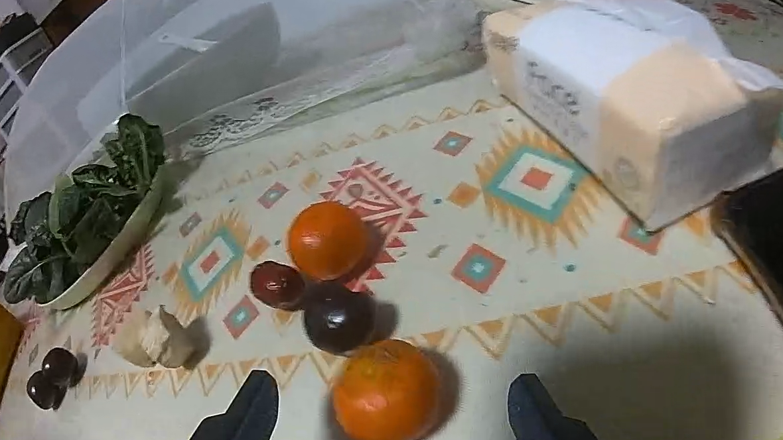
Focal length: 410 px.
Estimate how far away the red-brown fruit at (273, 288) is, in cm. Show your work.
True size ≈ 2.0 cm
Edges: (266, 305), (285, 264)
Apparent size = √((285 - 266)² + (305 - 264)²) = 45 px
Distance = focal length · true size / apparent size = 410 · 2.0 / 45 = 18.2 cm
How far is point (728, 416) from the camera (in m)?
0.09
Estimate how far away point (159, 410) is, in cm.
16.9
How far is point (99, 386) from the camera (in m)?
0.20
